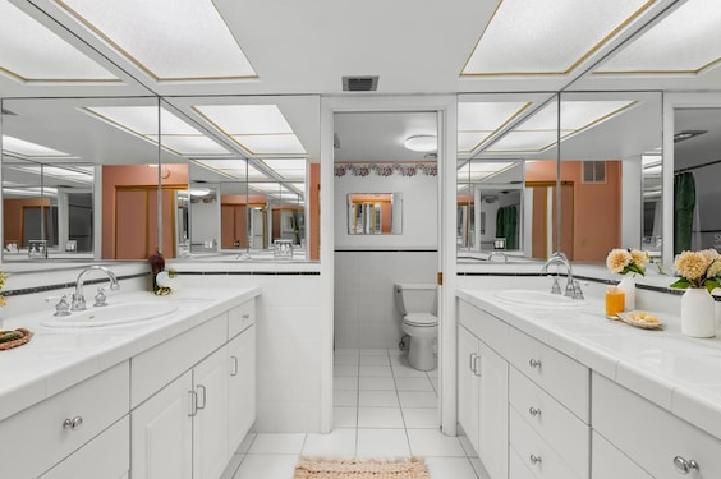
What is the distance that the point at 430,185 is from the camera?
4.11 metres

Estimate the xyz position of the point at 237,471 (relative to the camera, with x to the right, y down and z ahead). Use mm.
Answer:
(-649, 1222, 1933)

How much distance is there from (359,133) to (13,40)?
224cm

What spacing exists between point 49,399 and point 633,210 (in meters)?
2.14

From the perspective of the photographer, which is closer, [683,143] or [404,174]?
[683,143]

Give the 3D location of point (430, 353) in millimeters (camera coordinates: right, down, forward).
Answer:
(648, 1066, 3498)

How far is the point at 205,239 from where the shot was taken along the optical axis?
2.44m

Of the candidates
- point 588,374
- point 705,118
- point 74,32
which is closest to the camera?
point 588,374

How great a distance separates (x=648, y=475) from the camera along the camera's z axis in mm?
827

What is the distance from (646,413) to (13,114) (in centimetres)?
220

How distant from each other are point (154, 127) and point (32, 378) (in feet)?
6.26

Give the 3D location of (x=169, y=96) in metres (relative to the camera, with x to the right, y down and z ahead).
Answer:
(-1.14, -0.85, 2.20)

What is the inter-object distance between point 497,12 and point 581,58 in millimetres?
610

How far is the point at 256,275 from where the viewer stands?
2.36 meters

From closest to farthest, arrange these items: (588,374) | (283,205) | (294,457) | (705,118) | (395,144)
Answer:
(588,374)
(705,118)
(294,457)
(283,205)
(395,144)

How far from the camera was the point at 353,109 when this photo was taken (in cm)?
233

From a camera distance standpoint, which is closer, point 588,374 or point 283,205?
point 588,374

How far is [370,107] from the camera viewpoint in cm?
232

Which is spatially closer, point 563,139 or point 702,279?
point 702,279

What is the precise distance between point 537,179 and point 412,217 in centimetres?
188

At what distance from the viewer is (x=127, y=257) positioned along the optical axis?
6.69 ft

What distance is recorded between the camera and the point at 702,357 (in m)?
0.99

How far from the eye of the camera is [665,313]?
153 cm
